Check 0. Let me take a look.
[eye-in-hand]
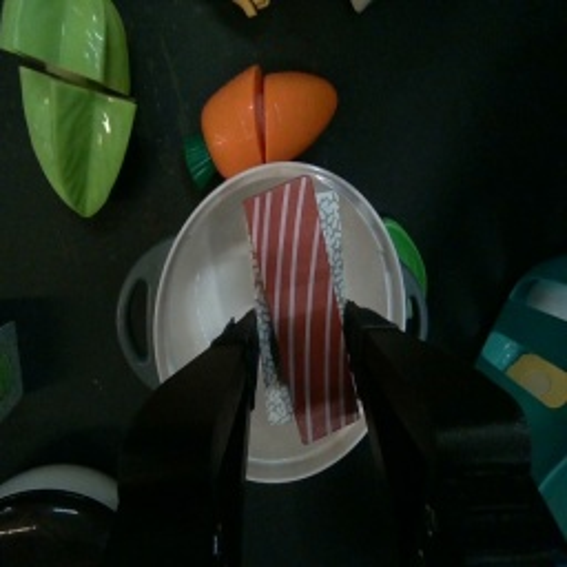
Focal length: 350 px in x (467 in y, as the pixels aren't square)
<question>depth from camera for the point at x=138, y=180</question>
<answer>18.6 cm</answer>
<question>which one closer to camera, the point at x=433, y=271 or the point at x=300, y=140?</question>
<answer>the point at x=300, y=140</answer>
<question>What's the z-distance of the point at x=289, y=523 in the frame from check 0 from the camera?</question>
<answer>24.2 cm</answer>
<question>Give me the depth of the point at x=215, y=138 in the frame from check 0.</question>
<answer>15.8 cm</answer>
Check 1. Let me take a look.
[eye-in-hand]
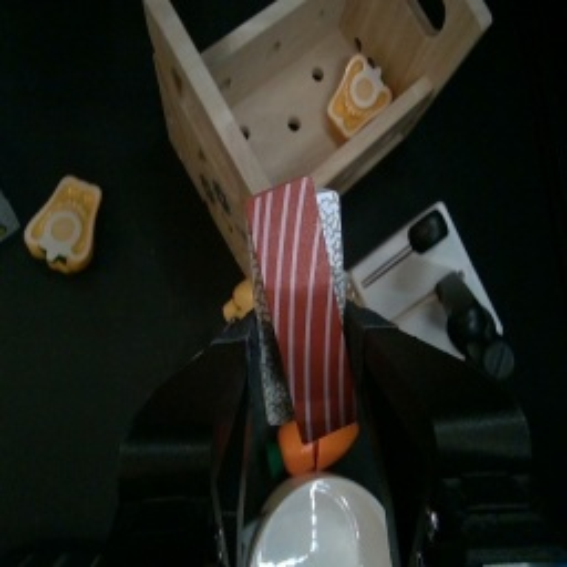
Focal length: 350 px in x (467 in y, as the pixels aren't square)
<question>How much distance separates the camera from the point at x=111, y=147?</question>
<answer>32.3 cm</answer>
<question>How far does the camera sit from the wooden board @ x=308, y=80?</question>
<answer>35.2 cm</answer>
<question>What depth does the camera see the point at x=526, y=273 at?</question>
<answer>38.4 cm</answer>
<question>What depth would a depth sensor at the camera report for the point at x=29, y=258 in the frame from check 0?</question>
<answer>18.5 cm</answer>
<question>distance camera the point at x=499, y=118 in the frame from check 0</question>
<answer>21.2 cm</answer>
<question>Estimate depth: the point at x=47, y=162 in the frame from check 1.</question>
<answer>30.8 cm</answer>
